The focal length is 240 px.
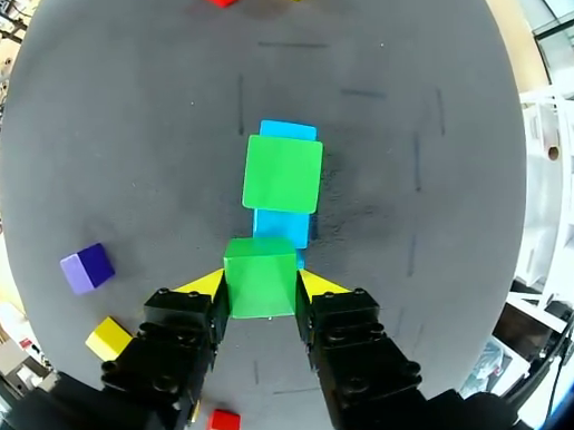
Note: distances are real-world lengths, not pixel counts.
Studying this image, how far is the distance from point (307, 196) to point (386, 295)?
0.420ft

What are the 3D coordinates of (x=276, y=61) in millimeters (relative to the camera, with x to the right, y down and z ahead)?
(-5, -103, 134)

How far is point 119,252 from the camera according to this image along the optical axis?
148 millimetres

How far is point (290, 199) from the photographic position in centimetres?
9.3

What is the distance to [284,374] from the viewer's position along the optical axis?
0.177 metres

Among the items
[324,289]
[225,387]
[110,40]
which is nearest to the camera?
[324,289]

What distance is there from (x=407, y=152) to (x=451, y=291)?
143 mm

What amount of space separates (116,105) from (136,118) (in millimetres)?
25

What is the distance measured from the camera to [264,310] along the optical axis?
9.4 centimetres

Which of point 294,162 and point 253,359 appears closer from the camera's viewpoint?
point 294,162

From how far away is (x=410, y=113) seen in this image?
0.147m

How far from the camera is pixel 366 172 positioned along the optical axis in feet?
0.499

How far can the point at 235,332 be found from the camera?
6.50 inches

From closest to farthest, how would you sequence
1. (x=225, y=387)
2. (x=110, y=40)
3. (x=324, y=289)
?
(x=324, y=289) → (x=110, y=40) → (x=225, y=387)

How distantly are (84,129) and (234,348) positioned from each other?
0.713 ft

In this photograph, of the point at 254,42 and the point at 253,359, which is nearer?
the point at 254,42

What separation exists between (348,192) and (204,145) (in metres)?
0.099

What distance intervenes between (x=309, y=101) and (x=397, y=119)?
2.62 inches

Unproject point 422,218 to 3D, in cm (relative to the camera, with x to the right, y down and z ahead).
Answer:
(10.5, 0.6, 16.2)

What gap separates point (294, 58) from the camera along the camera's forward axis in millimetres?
135

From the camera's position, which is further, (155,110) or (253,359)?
(253,359)

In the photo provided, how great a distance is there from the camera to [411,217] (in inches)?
6.32

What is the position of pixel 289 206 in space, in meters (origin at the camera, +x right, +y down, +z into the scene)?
(0.001, -0.003, 0.094)
